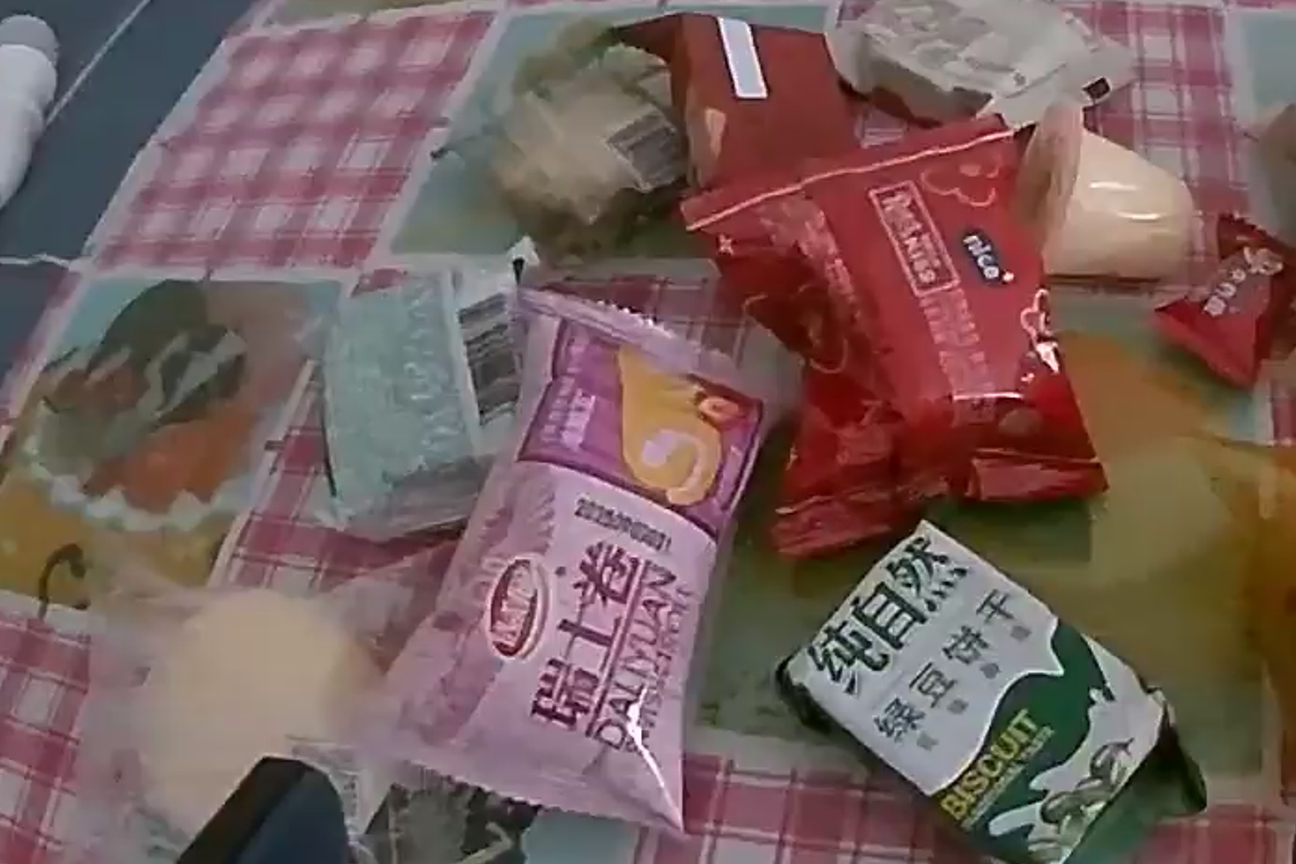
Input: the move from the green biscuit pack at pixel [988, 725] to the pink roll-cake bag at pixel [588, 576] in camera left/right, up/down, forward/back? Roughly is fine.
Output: Left by 7 cm, up by 2 cm, forward by 1 cm.
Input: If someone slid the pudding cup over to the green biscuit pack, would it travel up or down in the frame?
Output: Down.
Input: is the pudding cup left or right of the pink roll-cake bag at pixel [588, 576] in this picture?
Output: Right.
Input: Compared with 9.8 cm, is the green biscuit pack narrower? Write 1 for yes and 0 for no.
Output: 1
